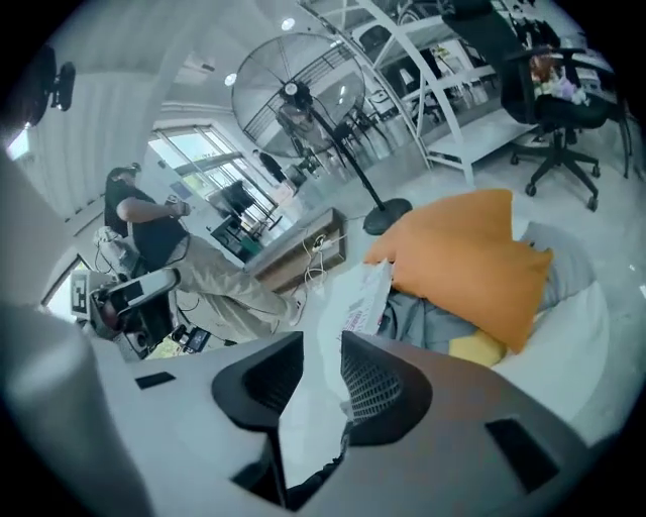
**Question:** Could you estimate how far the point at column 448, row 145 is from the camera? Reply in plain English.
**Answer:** Along the camera's viewing axis, the point at column 448, row 145 is 0.839 m out.

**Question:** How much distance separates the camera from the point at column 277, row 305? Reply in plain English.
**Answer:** The scene depth at the point at column 277, row 305 is 1.034 m.

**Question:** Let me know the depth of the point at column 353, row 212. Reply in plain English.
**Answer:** The point at column 353, row 212 sits 1.546 m from the camera.

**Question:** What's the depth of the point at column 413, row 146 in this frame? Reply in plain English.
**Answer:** The camera is separated from the point at column 413, row 146 by 1.092 m.

